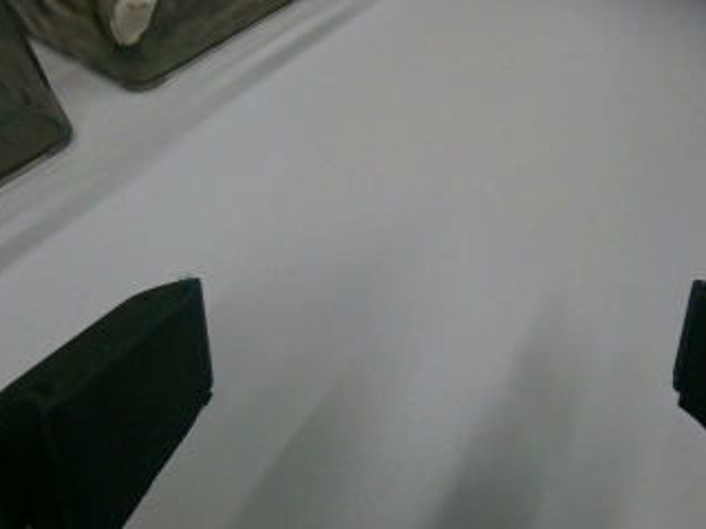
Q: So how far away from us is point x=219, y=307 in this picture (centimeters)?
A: 14.9 cm
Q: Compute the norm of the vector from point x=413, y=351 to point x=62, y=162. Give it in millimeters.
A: 144 mm
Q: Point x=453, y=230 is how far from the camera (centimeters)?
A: 16.8 cm
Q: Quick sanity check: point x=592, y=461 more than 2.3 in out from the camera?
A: yep
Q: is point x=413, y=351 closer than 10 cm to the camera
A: nope
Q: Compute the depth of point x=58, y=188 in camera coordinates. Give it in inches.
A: 6.9 in
